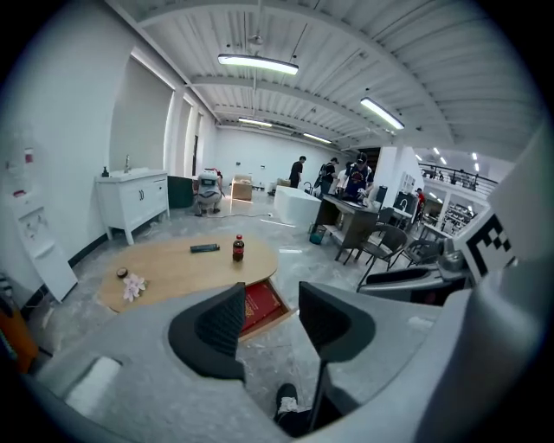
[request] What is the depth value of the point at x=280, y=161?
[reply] Approximately 5.44 m.
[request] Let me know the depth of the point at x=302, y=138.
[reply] Approximately 5.04 m.
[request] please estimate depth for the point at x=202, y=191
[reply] Approximately 2.11 m.
